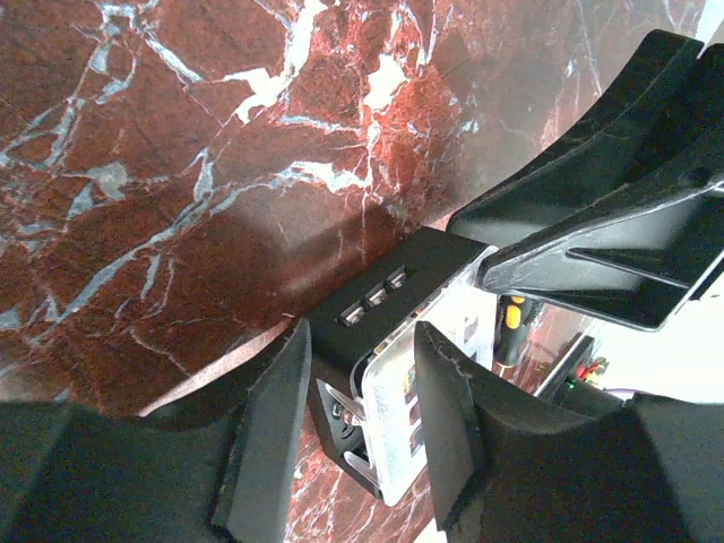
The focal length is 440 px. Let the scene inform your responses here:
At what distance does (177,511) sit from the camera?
0.191 feet

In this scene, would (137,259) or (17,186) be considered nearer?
(17,186)

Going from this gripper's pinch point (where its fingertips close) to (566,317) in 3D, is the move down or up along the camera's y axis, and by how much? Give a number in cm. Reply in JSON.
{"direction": "down", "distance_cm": 2.7}

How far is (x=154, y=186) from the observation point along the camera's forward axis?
0.11 meters

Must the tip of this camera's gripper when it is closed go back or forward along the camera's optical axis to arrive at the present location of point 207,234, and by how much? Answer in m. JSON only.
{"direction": "back", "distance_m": 0.026}

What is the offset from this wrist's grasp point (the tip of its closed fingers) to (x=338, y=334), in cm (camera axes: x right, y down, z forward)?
(-0.2, 0.3, 0.0)

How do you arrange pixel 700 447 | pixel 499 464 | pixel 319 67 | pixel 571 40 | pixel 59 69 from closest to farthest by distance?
pixel 700 447, pixel 499 464, pixel 59 69, pixel 319 67, pixel 571 40

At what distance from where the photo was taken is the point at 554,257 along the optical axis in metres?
0.17

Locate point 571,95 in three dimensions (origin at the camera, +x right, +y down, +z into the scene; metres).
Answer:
(0.133, -0.114, 0.281)

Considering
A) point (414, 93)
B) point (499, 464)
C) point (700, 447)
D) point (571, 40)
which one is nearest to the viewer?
point (700, 447)

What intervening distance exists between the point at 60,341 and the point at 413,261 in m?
0.12

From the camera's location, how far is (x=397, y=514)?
28.8 centimetres

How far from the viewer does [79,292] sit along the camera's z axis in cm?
10.3

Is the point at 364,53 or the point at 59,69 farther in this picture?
the point at 364,53

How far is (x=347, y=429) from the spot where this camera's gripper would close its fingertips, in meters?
0.05

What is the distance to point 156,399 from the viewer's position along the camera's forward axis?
0.13 m

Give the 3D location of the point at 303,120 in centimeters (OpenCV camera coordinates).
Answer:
(-1.8, -4.7, 13.5)

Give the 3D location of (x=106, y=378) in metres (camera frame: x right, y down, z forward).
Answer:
(-0.067, 0.028, 0.115)

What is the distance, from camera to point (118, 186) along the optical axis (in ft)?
0.34

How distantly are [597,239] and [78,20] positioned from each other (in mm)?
169

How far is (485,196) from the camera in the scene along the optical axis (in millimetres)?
196

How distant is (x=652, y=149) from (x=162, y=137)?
0.19m

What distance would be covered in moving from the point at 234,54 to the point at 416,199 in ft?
0.33

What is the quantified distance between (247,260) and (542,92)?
0.20 metres

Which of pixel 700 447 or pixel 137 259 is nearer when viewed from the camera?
pixel 700 447

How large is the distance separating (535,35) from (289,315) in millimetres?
188

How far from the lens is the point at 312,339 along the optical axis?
0.15 meters
